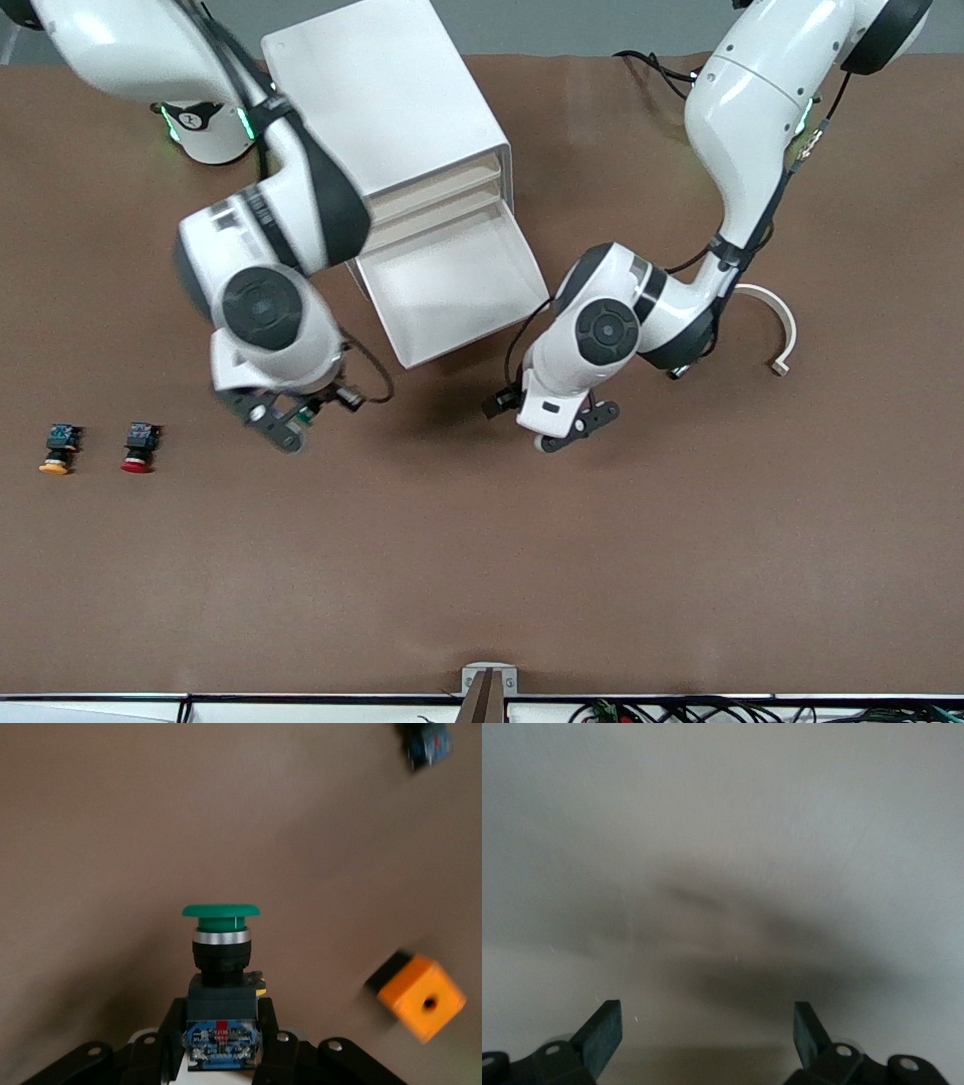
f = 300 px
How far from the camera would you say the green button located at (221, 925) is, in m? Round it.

0.14

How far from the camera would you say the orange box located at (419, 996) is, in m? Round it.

0.36

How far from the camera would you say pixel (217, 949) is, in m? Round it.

0.13

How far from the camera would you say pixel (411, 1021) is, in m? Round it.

0.36

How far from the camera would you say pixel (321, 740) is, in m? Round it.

0.35

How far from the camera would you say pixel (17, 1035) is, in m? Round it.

0.34

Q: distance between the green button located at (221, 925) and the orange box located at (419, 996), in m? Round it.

0.33

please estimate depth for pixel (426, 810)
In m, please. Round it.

0.38

